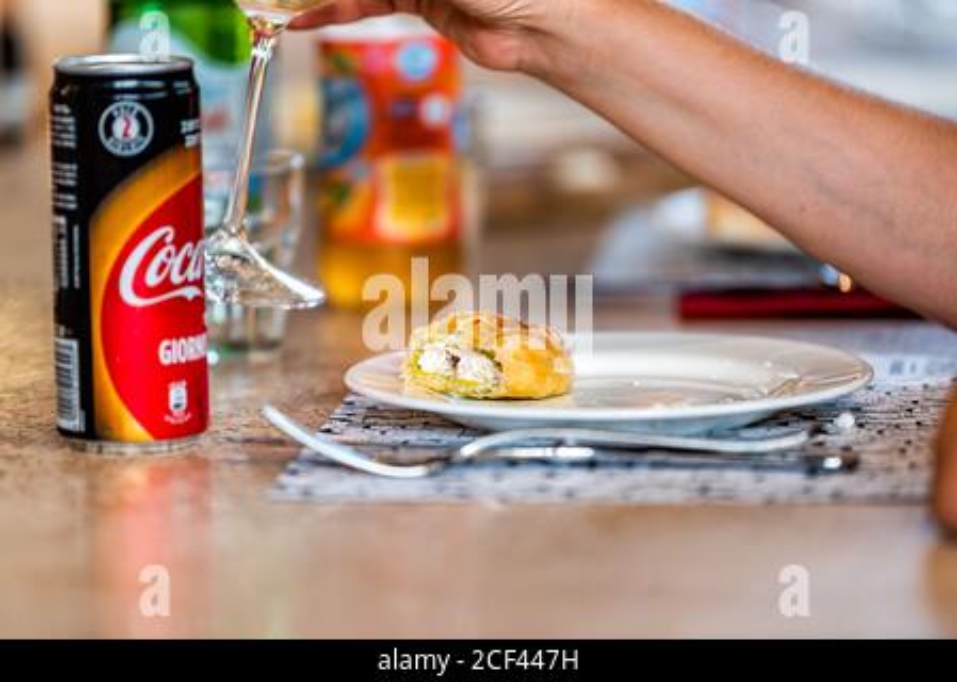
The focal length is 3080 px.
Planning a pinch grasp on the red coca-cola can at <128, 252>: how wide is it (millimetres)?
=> 54 mm
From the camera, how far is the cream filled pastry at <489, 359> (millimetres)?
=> 1172 mm
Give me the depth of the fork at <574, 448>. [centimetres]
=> 112.6 cm
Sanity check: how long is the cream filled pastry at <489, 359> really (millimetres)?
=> 63 mm
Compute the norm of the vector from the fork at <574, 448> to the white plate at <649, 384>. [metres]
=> 0.108 m
